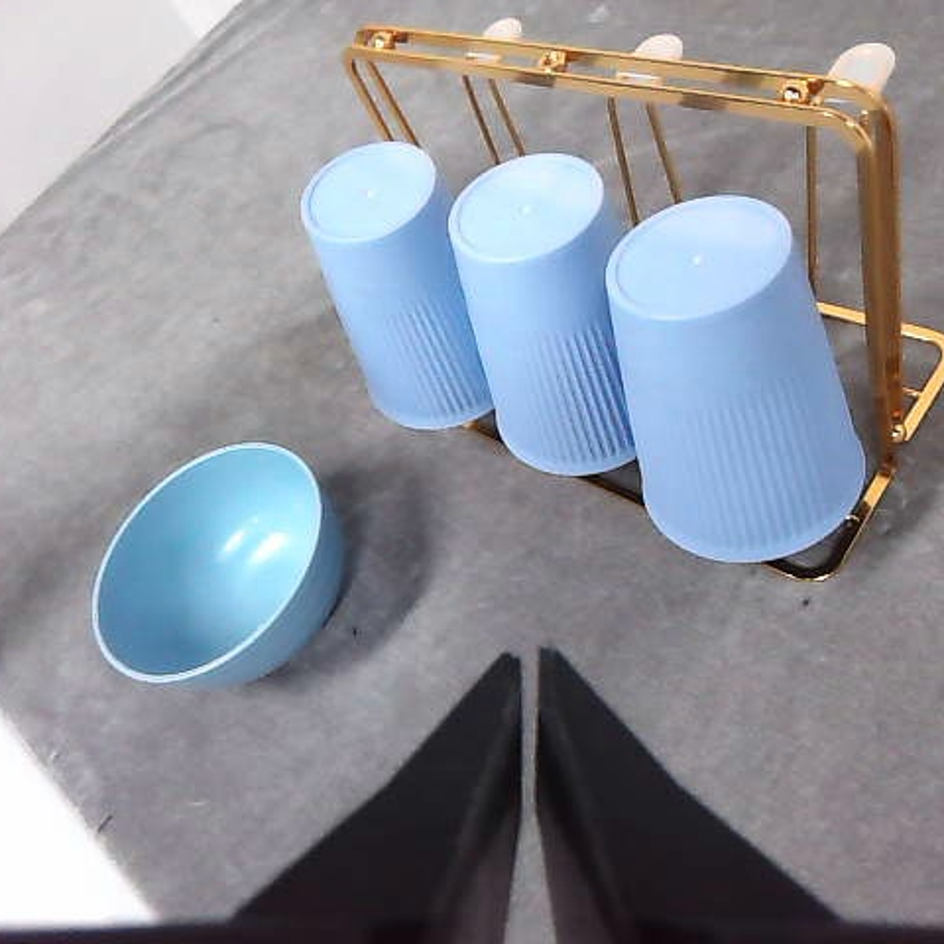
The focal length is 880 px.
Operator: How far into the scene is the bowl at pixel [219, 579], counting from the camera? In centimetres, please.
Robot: Roughly 45.3 centimetres from the viewpoint.
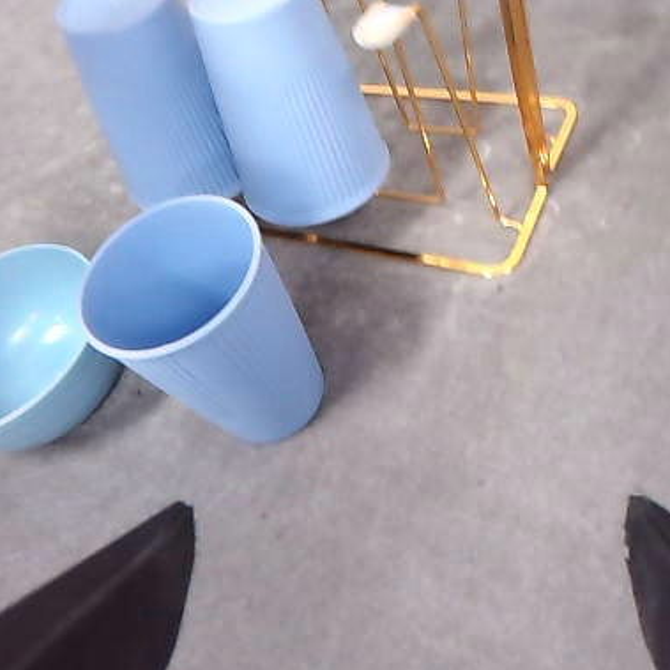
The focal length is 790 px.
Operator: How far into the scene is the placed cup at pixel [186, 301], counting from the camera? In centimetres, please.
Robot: Roughly 38.2 centimetres from the viewpoint.
